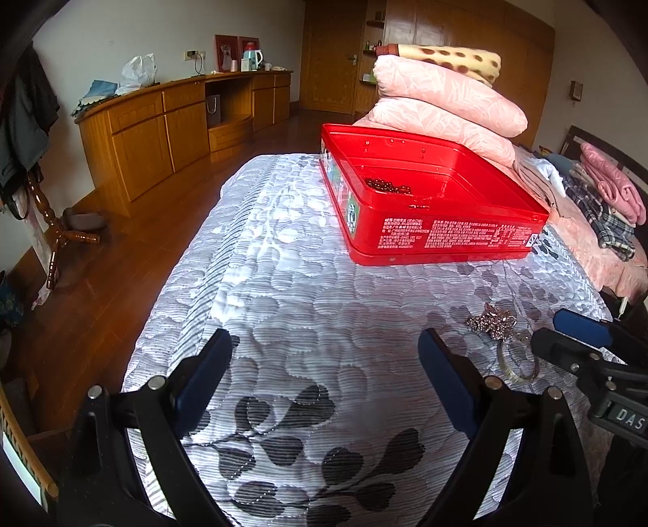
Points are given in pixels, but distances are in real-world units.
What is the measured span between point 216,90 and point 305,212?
218.3 centimetres

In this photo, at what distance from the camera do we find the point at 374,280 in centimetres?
20.0

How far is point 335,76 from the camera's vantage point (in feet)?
9.902

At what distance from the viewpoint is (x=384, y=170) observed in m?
0.378

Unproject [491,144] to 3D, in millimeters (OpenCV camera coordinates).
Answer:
(667, -488, 750)

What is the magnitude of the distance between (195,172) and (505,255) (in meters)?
1.794

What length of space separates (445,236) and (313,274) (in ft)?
0.387

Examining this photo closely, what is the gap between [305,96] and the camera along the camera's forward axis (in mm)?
3375

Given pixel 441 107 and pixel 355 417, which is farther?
pixel 441 107

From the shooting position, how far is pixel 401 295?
0.624 ft

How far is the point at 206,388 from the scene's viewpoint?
79 millimetres

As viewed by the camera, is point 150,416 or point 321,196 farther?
point 321,196

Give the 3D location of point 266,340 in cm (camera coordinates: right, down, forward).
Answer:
(-3.8, 4.7, 15.2)

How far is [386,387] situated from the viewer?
0.135 meters

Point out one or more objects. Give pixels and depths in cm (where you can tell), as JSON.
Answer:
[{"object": "dark bead string", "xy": [389, 187]}, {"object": "wooden cabinet", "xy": [162, 130], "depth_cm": 107.4}, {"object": "bangle", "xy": [519, 363]}]

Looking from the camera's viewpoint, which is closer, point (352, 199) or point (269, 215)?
point (352, 199)

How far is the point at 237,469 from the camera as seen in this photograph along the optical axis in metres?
0.091

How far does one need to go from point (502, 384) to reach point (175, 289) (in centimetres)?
21.4
